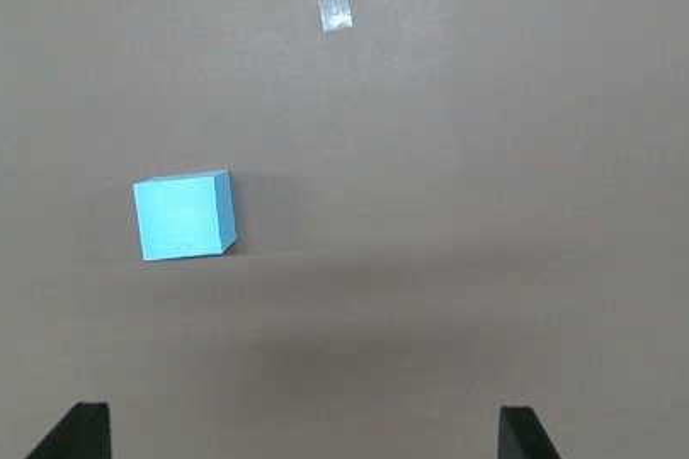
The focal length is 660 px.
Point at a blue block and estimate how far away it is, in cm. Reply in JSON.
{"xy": [182, 209], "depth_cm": 49.4}
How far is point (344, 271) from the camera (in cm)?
56.3
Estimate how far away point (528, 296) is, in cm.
56.4
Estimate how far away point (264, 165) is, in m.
0.553
